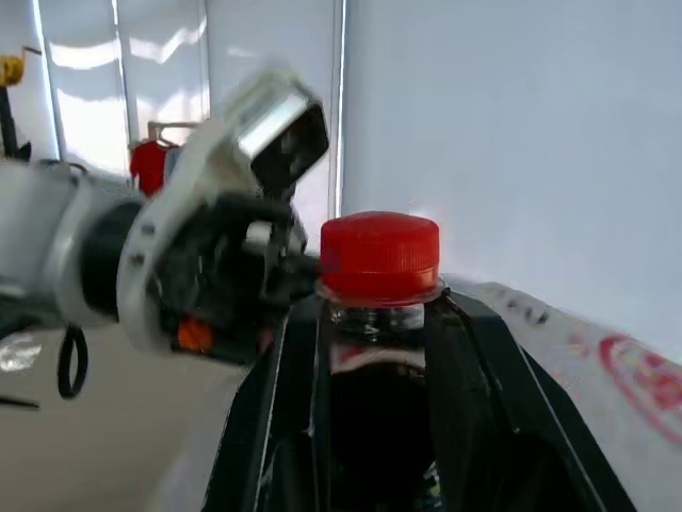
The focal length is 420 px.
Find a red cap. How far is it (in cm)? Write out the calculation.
Location: (377, 255)
Edge pixels: (321, 258), (438, 258)
Size in pixels = 438 − 321 = 117 px
Real size ≈ 2.4 cm
Distance from the camera = focal length × real size ÷ size in pixels = 420 × 2.4 ÷ 117 = 8.6 cm
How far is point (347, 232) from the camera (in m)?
0.085
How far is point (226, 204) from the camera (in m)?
0.151
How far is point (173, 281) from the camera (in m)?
0.151
